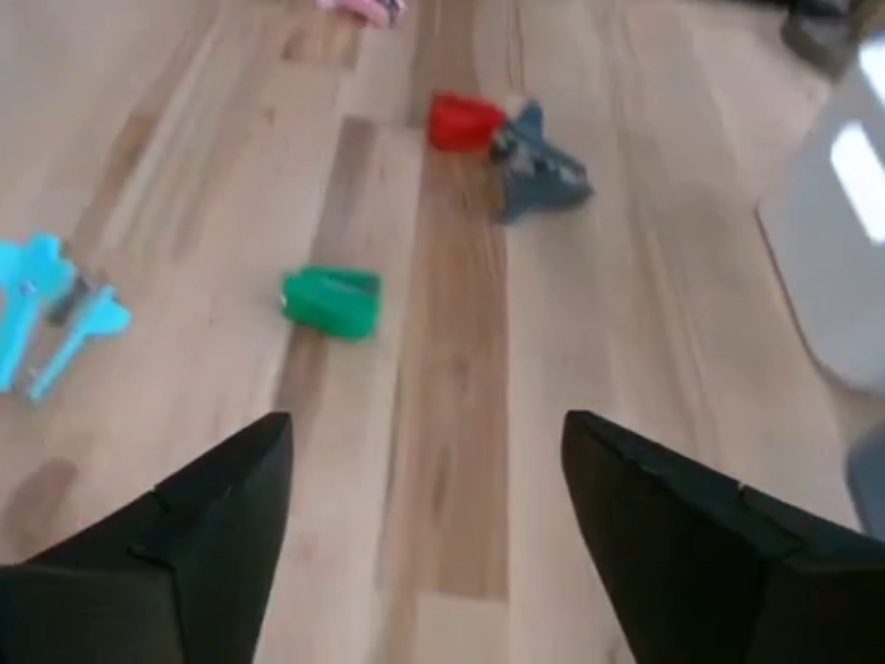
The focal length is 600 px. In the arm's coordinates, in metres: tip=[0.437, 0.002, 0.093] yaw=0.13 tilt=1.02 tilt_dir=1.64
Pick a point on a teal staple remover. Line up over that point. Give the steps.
Teal staple remover: pixel (56, 297)
Spot straight below the gripper: (380, 583)
Gap right in the image ≈ -0.115 m
Gap up in the image ≈ 0.079 m
Image right, in the arm's axes = (cos(yaw), sin(yaw)) = (cos(0.13), sin(0.13)) = (0.992, 0.130)
Image up, in the arm's axes = (-sin(yaw), cos(yaw)) = (-0.130, 0.992)
Move = gap right · image right + gap up · image up = -0.115 · (0.992, 0.130) + 0.079 · (-0.130, 0.992) = (-0.124, 0.063) m
Goal = tip + move = (0.437, 0.002) + (-0.124, 0.063) = (0.313, 0.065) m
Distance to move = √((-0.124)² + 0.063²) = 0.139 m
Lined up before the move (within 0.02 m)? 0.139 ≥ 0.02, so no
